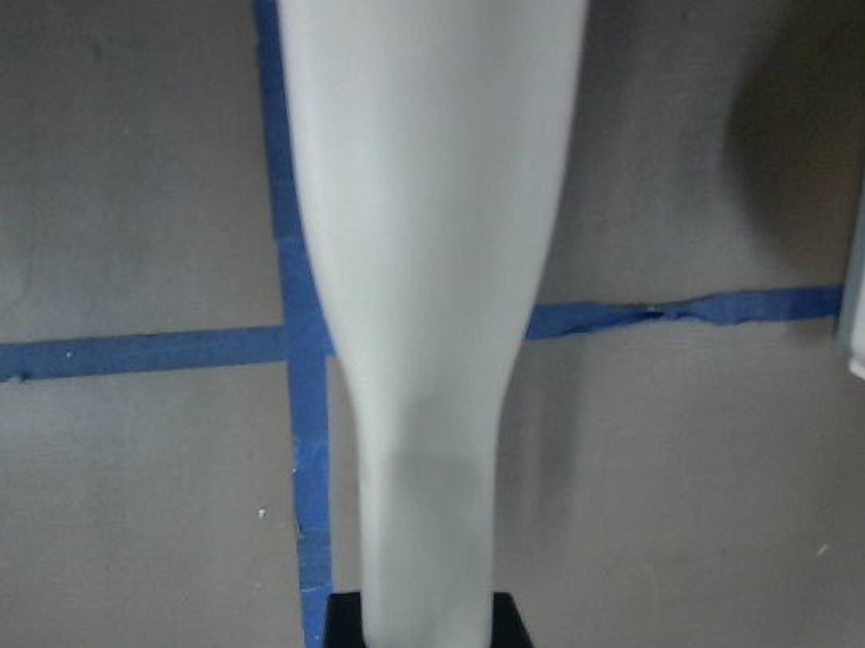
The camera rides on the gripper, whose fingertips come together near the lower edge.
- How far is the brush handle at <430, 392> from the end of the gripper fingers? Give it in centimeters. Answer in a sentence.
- The gap between the jaw tips and the brush handle at <430, 392> is about 6.4 centimeters.
